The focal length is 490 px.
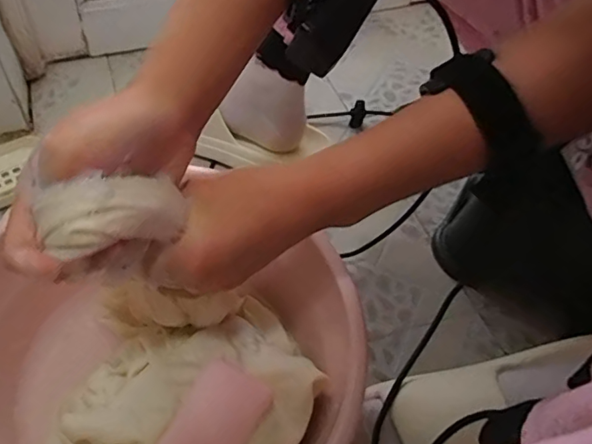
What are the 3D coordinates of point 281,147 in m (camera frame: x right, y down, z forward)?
(-0.021, -0.088, 0.591)

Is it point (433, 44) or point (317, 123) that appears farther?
point (433, 44)

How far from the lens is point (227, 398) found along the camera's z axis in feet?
1.082

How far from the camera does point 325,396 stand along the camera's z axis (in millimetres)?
352

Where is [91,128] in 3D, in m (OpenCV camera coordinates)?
(-0.098, -0.045, 0.227)

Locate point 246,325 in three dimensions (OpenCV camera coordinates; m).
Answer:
(-0.043, 0.086, 0.402)

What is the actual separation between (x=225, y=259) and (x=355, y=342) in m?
0.119

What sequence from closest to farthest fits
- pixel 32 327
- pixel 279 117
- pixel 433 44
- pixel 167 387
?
pixel 167 387 → pixel 32 327 → pixel 279 117 → pixel 433 44

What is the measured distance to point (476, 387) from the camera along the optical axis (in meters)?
0.381

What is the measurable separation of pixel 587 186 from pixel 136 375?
326mm

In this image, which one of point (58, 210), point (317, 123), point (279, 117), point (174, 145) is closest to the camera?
point (58, 210)

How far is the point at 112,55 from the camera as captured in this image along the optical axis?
72.0 cm

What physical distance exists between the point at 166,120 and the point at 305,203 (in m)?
0.089

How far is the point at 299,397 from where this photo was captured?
0.336m

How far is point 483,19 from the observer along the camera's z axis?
0.429 metres

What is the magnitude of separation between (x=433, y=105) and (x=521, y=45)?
0.160 feet

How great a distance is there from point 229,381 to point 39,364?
0.646ft

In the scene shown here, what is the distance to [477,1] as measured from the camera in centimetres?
42.7

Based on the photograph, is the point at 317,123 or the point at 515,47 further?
the point at 317,123

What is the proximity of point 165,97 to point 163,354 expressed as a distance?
0.658 ft

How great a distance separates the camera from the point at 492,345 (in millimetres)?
493

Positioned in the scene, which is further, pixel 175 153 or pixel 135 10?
pixel 135 10

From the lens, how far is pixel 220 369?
1.120 ft
